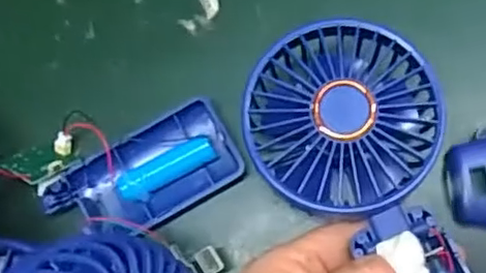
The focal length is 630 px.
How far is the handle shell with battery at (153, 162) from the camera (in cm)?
30.4
